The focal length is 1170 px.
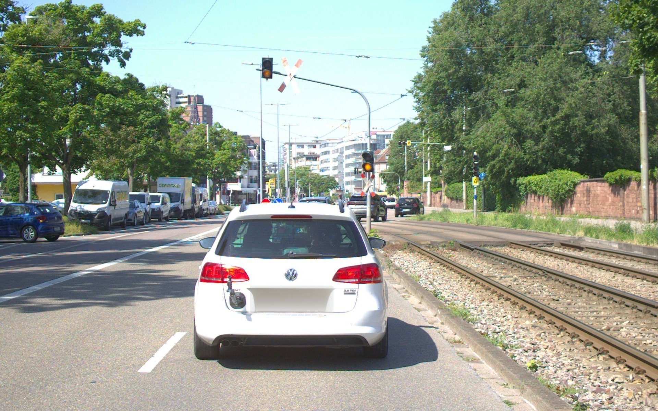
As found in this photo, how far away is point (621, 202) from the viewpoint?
5651 cm

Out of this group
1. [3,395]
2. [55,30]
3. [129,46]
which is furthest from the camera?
[129,46]

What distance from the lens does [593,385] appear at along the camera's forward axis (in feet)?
30.9

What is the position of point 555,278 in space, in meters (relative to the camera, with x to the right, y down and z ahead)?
(4.25, 1.43, 21.80)

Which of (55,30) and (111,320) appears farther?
(55,30)

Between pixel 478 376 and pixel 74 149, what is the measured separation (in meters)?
57.0

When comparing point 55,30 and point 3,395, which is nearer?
point 3,395

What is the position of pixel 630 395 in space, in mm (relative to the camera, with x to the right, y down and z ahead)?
(2413, 1531, 9323)

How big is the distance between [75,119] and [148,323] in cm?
5107

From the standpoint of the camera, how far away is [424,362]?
35.1ft

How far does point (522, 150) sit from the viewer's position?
79.1 metres

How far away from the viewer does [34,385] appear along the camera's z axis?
9.35 m

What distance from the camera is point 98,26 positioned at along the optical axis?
6342cm

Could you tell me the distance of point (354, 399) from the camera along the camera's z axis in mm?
8755

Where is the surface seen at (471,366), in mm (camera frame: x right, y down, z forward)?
(1291, 1465, 10457)

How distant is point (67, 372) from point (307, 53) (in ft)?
106

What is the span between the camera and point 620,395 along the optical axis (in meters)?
9.19

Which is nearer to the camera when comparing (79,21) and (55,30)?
(55,30)

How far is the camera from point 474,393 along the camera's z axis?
8.99 meters

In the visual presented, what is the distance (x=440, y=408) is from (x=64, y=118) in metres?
46.0

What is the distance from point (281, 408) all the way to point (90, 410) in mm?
1335

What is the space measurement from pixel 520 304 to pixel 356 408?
28.5 ft

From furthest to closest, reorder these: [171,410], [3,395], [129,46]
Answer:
[129,46] > [3,395] > [171,410]
